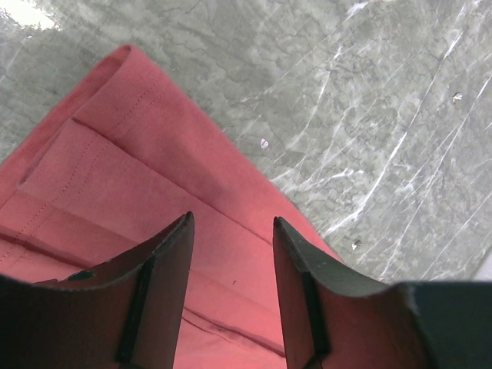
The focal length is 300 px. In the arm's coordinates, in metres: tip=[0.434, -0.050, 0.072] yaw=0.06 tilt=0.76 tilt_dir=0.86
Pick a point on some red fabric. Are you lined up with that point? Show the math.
Red fabric: at (127, 157)
Going straight down, the gripper lands at: (190, 189)
Offset right in the picture ≈ -0.036 m
Offset up in the picture ≈ 0.027 m
Picture right, in the arm's axes = (cos(yaw), sin(yaw)) = (cos(0.06), sin(0.06)) = (0.998, 0.060)
Picture up, in the arm's axes = (-sin(yaw), cos(yaw)) = (-0.060, 0.998)
Move = offset right × picture right + offset up × picture up = -0.036 × (0.998, 0.060) + 0.027 × (-0.060, 0.998) = (-0.038, 0.025) m
Target = tip + move = (0.434, -0.050) + (-0.038, 0.025) = (0.396, -0.025) m
Length of the move = √((-0.038)² + 0.025²) = 0.045 m
Lined up (within 0.02 m)? 0.045 ≥ 0.02, so no
